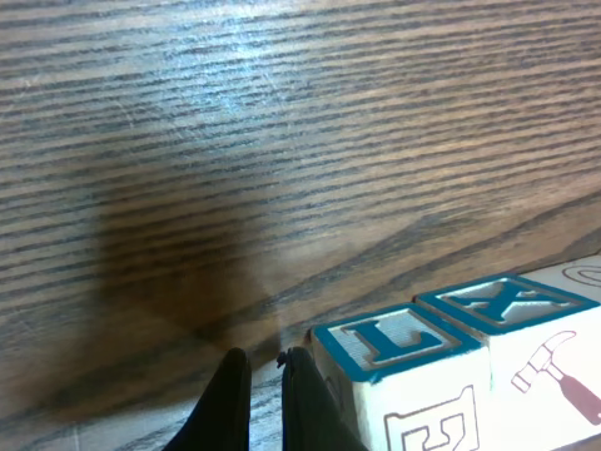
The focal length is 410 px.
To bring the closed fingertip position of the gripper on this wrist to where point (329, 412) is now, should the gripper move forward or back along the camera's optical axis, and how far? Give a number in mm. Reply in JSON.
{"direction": "back", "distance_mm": 29}

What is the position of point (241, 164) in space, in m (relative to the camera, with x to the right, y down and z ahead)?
(-0.014, -0.014, 0.096)

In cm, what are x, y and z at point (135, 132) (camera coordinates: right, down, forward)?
(-3.7, -2.1, 8.9)

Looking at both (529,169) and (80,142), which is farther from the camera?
(529,169)

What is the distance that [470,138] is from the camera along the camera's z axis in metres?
0.113

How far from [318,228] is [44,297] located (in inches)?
2.62

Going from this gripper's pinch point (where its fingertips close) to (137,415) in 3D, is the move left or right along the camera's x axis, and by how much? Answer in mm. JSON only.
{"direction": "left", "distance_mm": 30}

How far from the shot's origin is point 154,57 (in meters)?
0.088

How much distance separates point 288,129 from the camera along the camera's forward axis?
98 mm

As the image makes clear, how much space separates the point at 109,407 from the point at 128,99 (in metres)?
0.073

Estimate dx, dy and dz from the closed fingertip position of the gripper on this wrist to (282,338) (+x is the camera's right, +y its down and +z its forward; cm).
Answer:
(0.5, -0.5, 1.0)

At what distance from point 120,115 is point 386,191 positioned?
2.64 inches

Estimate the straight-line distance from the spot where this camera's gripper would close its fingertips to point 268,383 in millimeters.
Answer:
13

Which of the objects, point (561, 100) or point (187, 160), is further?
point (561, 100)

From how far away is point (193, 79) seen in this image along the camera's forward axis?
0.091 meters

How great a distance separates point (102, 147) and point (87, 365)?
5.1cm

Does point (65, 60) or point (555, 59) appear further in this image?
point (555, 59)

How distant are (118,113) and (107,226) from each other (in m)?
0.026

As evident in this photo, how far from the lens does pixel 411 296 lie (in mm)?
113

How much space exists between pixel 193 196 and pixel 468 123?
0.074 m

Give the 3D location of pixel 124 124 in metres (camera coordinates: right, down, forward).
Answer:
(-0.039, -0.023, 0.088)

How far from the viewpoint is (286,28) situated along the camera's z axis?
0.095 m

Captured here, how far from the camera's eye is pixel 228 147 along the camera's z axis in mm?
95

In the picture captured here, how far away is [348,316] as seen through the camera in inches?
4.28

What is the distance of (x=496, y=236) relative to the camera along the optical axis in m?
0.119
